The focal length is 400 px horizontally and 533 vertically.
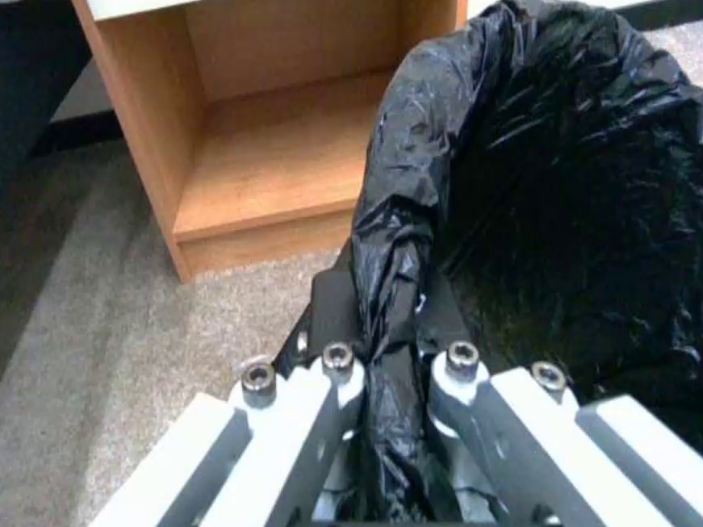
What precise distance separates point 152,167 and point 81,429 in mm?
249

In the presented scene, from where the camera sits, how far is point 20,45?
421 mm

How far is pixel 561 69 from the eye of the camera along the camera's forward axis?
0.16m

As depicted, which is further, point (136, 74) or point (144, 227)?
point (144, 227)

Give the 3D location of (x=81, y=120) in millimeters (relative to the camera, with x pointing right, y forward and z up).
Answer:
(-581, 828, 231)

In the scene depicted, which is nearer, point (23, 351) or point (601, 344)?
point (601, 344)

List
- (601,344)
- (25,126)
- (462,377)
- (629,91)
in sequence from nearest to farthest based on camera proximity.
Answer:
1. (462,377)
2. (629,91)
3. (601,344)
4. (25,126)

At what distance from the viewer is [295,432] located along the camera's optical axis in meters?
0.07

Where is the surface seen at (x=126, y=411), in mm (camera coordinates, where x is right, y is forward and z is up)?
(-267, 457, -132)

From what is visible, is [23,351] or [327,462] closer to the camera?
[327,462]

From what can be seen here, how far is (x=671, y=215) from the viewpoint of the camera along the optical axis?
193 millimetres

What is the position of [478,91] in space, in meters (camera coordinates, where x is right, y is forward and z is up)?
(0.046, 0.144, 0.046)

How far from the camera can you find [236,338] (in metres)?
0.51

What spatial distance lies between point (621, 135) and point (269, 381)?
0.18 metres

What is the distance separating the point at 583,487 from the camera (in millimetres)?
62

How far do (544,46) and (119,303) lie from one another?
588 millimetres

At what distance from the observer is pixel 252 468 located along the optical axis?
67 mm

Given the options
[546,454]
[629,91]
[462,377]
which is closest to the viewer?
[546,454]

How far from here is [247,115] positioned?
712 mm

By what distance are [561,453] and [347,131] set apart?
2.002 feet

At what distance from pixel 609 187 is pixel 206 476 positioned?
0.21 metres

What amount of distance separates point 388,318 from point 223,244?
0.50 meters

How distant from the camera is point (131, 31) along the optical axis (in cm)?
46.1
